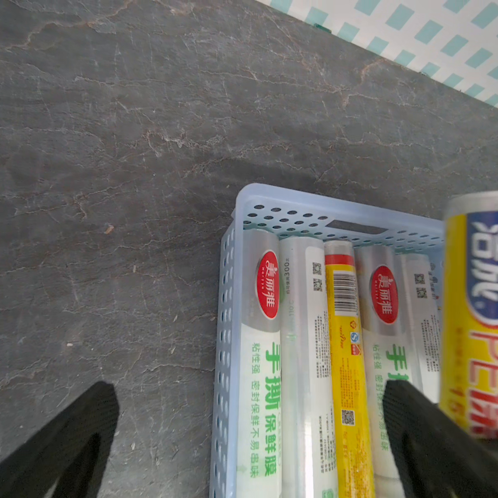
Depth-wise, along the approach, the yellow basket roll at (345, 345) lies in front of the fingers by 12.1 cm.
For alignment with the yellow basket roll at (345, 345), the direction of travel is right.
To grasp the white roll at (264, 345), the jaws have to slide right.
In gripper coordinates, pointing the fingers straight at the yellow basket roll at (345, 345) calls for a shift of 9.0 cm right and 10.2 cm down.
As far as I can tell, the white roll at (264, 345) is 21.5 cm from the camera.
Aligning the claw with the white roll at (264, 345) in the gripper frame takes 1.6 cm right and 7.6 cm down.
